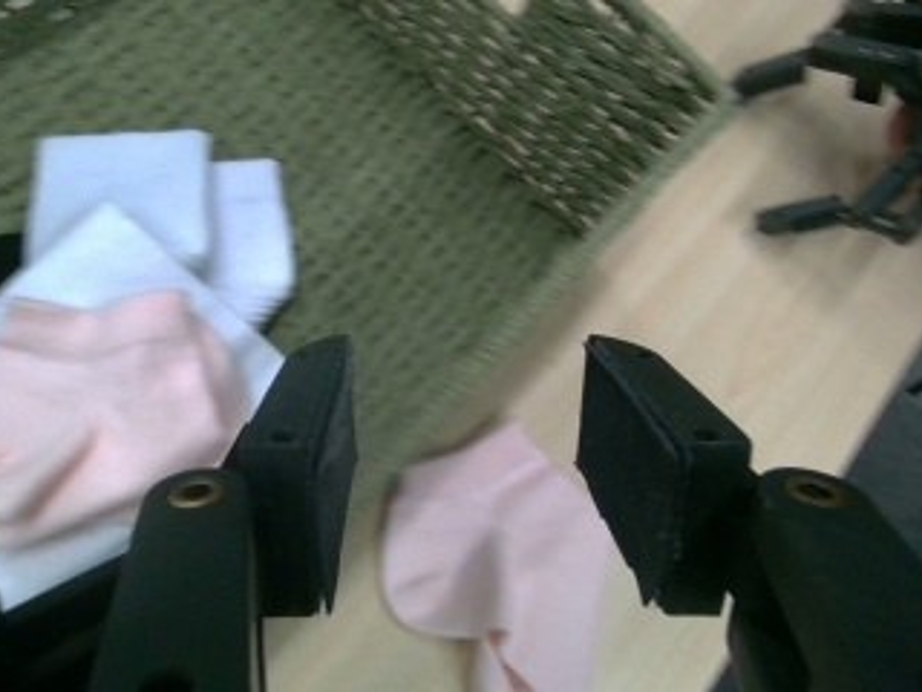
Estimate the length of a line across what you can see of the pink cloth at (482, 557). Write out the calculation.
Physical size ≈ 10.4 cm
Opposite edges: (384, 557), (609, 557)
Apparent size = 609 − 384 = 225 px
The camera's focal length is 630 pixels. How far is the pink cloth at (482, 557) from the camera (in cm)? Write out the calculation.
Depth = focal length × physical size / apparent size = 630 × 10.4 / 225 = 29.1 cm
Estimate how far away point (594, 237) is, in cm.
18.5
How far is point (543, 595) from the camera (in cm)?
27.5
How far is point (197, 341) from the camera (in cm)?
22.2
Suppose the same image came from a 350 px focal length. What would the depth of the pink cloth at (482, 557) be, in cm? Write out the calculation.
Depth = focal length × physical size / apparent size = 350 × 10.4 / 225 = 16.2 cm
